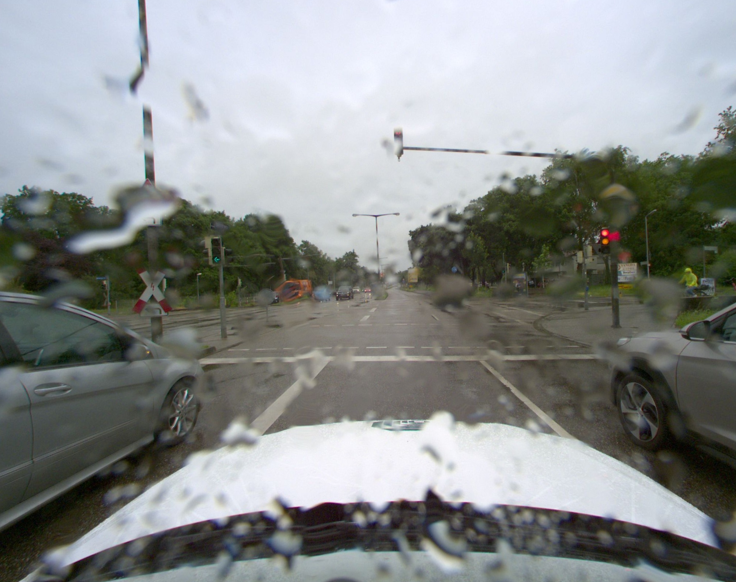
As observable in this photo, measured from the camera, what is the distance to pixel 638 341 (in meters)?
3.13

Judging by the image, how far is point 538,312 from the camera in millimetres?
17322

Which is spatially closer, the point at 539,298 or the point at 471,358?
the point at 471,358

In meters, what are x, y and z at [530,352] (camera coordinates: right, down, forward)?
(3.71, 1.37, 7.81)

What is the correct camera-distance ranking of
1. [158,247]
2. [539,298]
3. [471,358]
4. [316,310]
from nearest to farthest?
[471,358], [316,310], [539,298], [158,247]

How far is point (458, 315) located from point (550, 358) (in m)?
9.66

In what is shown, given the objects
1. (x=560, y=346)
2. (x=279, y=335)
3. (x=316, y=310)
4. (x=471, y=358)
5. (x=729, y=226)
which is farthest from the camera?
(x=729, y=226)

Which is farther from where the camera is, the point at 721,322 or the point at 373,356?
the point at 373,356

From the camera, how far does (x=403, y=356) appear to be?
771cm

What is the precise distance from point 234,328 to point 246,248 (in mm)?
60019

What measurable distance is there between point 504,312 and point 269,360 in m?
13.5

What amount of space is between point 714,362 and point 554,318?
13.2 meters

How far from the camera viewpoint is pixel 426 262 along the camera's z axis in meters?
61.6

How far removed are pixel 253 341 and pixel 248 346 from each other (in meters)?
1.04

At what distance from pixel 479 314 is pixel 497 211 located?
3241 cm

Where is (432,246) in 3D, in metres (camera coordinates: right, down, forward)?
(8.87, -5.99, 47.37)

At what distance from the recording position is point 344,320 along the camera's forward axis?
16.2 meters

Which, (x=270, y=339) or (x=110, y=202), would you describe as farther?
(x=270, y=339)

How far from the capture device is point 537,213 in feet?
133

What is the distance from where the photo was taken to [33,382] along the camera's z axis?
7.73 ft

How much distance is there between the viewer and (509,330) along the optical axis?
1182cm

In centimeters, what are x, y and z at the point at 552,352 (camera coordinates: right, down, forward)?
(418, 138, 772)

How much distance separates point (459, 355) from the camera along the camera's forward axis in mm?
7702
